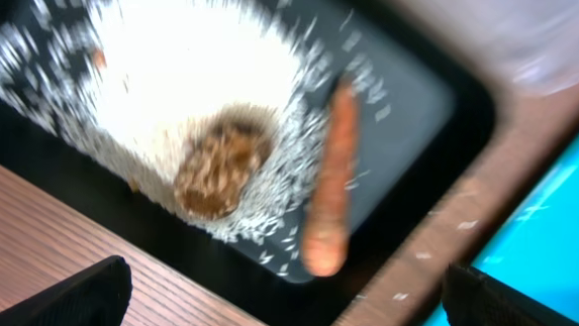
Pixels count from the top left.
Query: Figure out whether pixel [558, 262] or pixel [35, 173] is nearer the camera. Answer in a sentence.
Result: In the depth comparison of pixel [35, 173] and pixel [558, 262], the closer one is pixel [35, 173].
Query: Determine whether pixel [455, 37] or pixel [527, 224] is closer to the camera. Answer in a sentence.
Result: Looking at pixel [455, 37] and pixel [527, 224], what sits nearer the lens is pixel [455, 37].
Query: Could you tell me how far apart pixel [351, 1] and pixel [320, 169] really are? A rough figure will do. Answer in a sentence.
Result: The distance separating pixel [351, 1] and pixel [320, 169] is roughly 101 millimeters.
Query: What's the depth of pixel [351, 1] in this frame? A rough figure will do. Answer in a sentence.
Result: The picture puts pixel [351, 1] at a depth of 192 millimeters.
